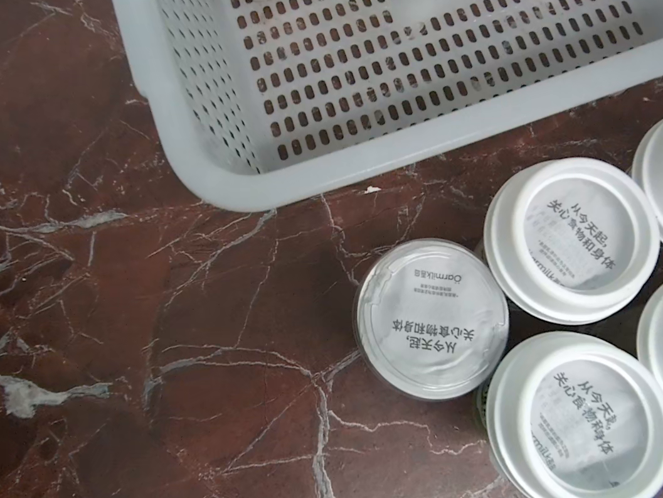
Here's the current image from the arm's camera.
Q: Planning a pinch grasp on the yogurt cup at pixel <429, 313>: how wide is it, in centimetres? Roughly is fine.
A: 7
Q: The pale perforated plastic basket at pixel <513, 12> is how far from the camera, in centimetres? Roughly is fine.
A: 29
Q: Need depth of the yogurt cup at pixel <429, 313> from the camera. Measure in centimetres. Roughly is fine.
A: 21
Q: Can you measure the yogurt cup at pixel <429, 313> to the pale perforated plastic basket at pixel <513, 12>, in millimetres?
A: 216
